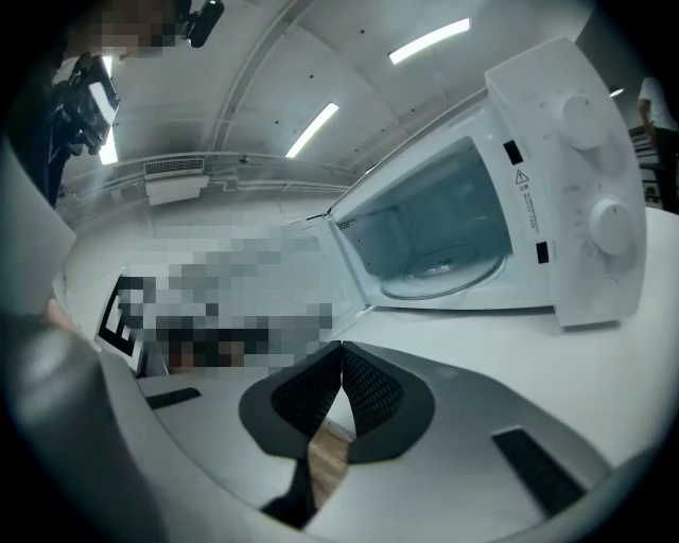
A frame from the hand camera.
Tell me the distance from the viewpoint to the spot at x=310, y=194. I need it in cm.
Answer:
approximately 399.7 cm
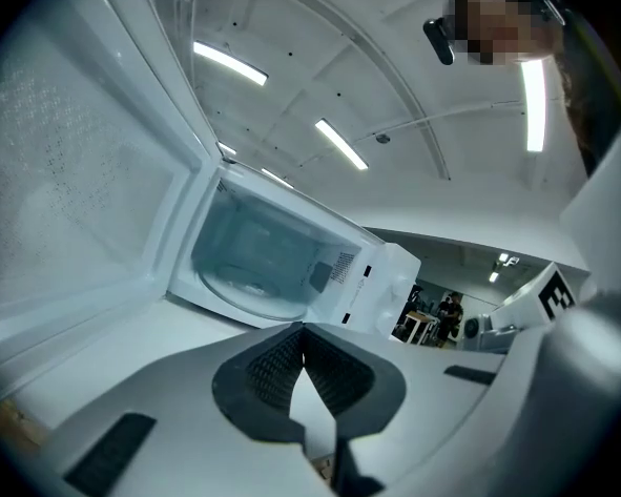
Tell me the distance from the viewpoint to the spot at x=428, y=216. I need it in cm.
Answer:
approximately 265.6 cm
